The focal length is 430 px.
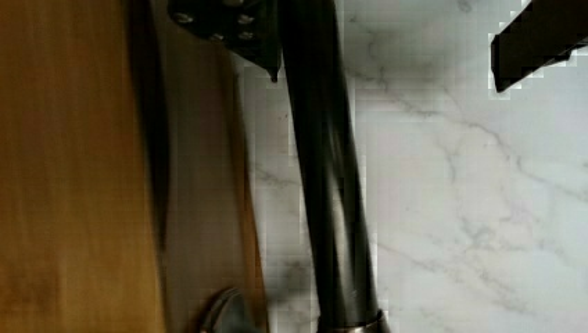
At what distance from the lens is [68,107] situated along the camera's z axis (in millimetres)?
112

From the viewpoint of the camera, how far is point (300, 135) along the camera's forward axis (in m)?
0.156

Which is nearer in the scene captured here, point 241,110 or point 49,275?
point 49,275

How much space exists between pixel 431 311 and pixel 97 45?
20.3 cm

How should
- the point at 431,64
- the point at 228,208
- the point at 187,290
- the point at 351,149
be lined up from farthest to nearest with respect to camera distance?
the point at 431,64
the point at 228,208
the point at 351,149
the point at 187,290

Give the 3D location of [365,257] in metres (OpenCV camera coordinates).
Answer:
(0.023, 0.034, 0.154)

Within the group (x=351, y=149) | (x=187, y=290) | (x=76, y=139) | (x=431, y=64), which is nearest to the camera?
(x=76, y=139)

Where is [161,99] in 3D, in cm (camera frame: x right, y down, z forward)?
(-4.3, -2.0, 13.3)

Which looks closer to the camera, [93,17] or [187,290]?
[93,17]

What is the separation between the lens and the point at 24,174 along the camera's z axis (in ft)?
0.371

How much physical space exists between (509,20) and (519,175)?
81 millimetres

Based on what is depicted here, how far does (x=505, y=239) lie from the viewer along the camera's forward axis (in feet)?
0.739

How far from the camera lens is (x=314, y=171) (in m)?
0.153

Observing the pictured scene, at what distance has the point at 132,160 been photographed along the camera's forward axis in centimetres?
11.1

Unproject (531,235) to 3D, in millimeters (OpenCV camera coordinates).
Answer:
(121, 38, 224)

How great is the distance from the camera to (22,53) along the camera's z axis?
113mm

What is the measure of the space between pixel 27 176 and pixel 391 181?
0.169 metres

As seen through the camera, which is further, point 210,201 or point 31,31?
point 210,201

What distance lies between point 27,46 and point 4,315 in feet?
0.235

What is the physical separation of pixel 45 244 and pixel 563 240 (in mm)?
232

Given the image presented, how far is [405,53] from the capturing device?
23.0 centimetres

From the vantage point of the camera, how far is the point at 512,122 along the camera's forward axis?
0.737 feet
